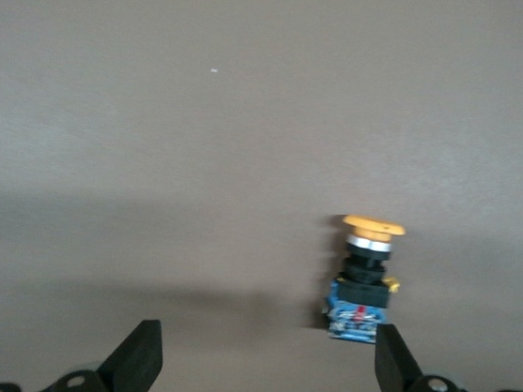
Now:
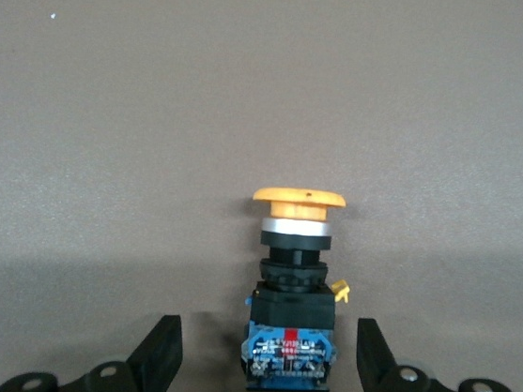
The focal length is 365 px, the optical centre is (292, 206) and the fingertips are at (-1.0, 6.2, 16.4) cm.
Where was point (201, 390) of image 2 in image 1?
[292, 337]
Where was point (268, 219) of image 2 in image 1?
[352, 236]
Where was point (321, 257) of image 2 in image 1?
[383, 263]
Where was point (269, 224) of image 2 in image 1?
[352, 239]
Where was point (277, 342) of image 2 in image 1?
[353, 312]
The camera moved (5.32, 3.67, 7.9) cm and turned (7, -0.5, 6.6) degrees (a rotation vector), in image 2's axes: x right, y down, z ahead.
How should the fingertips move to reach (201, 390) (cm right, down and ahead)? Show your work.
In image 1: (292, 337)
Lens distortion: small
Corrected for the turn = (292, 337) rotated by (-7, 0.5, -6.6) degrees = (314, 389)
Disparity in x = 314 - 201 = 113 px
Pixels from centre = 314 - 292 = 22 px
Depth = (focal length * move right - pixels from centre * move ahead) / disparity = (365 * 5.32 - 22 * 7.9) / 113 = (1941.8 - 173.8) / 113 = 1768 / 113 = 15.6 cm
Right of the camera = (x - centre x) * depth / focal length = (201 - 292) * 15.6 / 365 = -3.9 cm
Down from the camera = (y - centre y) * depth / focal length = (390 - 206) * 15.6 / 365 = 7.9 cm
Offset = (right, down, depth) - fingertips = (-3.9, 7.9, 15.6) - (-1.0, 6.2, 16.4) = (-2.9, 1.7, -0.8) cm
Would closing now pinch that exact spot? maybe
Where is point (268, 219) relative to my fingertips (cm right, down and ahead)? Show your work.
In image 1: (352, 236)
Lens distortion: small
Corrected for the turn = (352, 236) rotated by (-7, 0.5, -6.6) degrees = (362, 274)
Disparity in x = 362 - 268 = 94 px
Pixels from centre = 362 - 292 = 70 px
Depth = (focal length * move right - pixels from centre * move ahead) / disparity = (365 * 5.32 - 70 * 7.9) / 94 = (1941.8 - 553) / 94 = 1388.8 / 94 = 14.8 cm
Right of the camera = (x - centre x) * depth / focal length = (268 - 292) * 14.8 / 365 = -1.0 cm
Down from the camera = (y - centre y) * depth / focal length = (219 - 206) * 14.8 / 365 = 0.5 cm
Offset = (right, down, depth) - fingertips = (-1.0, 0.5, 14.8) - (-1.0, 6.2, 16.4) = (0.0, -5.7, -1.6) cm
Would closing now pinch that exact spot? no
